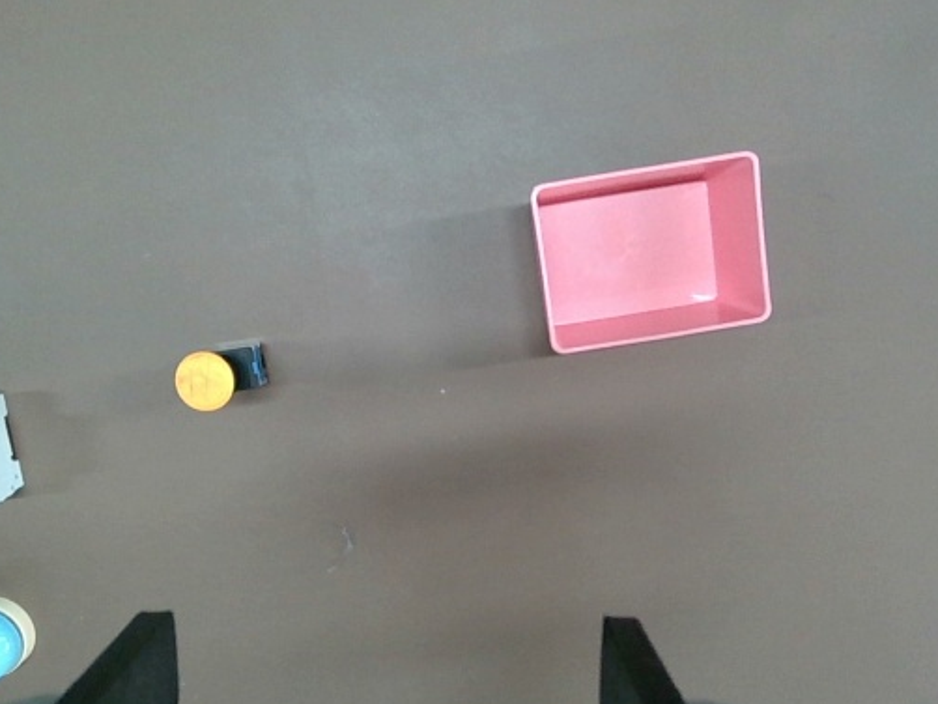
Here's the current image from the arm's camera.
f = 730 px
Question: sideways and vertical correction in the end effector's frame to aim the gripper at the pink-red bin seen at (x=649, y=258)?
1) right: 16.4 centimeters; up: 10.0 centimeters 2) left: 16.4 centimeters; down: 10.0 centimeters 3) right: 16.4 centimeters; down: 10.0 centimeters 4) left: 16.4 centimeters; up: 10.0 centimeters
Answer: 1) right: 16.4 centimeters; up: 10.0 centimeters

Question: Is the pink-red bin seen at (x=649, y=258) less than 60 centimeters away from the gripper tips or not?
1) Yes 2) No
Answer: 1) Yes

